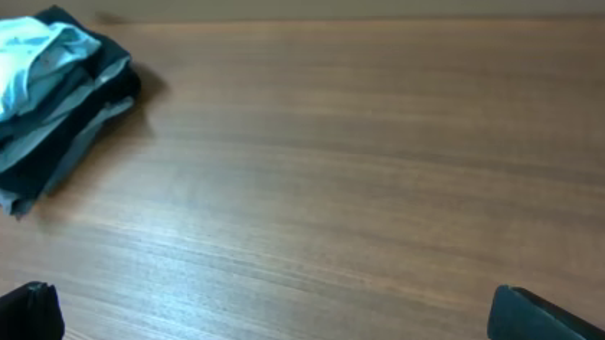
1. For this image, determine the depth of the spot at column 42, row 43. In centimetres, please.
59.3 cm.
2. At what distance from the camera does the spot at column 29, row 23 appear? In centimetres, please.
63.0 cm.
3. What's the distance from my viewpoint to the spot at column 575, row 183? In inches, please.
18.3 in.
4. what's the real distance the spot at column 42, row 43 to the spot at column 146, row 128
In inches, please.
7.0 in.
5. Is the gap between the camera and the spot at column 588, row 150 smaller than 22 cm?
No.
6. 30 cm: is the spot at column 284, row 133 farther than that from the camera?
Yes.
